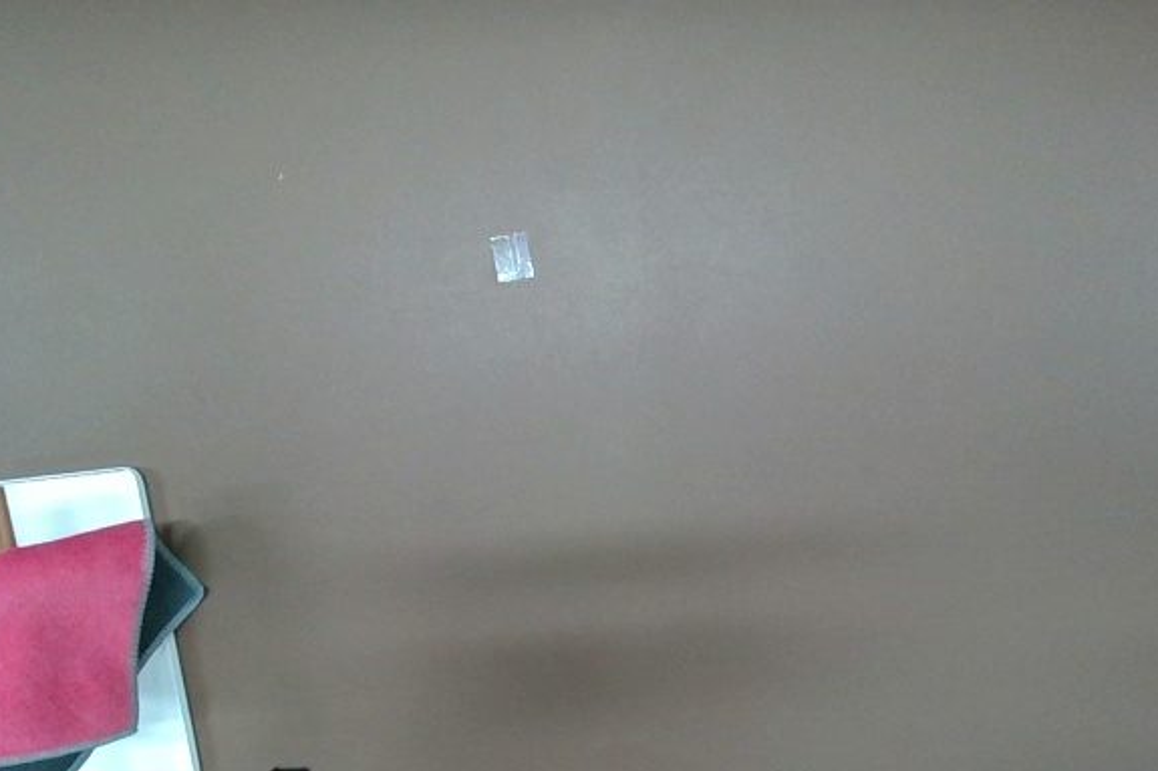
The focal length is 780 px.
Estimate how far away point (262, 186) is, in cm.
51.1
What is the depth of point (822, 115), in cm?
50.1
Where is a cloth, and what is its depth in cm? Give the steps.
Pixel: (37, 655)
Opposite edges: (75, 534), (75, 769)
Apparent size = 769 − 534 = 235 px
Real size ≈ 14.1 cm
Depth = focal length × real size ÷ apparent size = 780 × 14.1 ÷ 235 = 46.8 cm
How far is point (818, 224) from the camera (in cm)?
51.1
